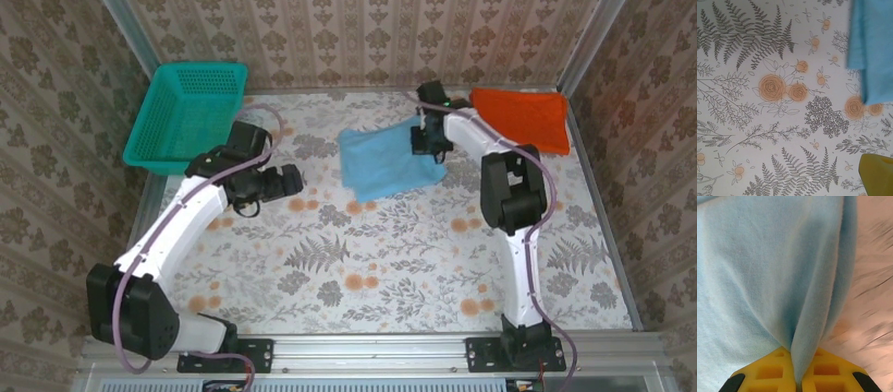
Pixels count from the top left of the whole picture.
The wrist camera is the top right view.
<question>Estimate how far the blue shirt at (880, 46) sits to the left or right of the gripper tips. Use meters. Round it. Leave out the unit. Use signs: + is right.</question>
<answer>0.18</answer>
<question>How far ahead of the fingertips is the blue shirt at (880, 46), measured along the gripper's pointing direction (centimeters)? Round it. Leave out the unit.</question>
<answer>22</answer>
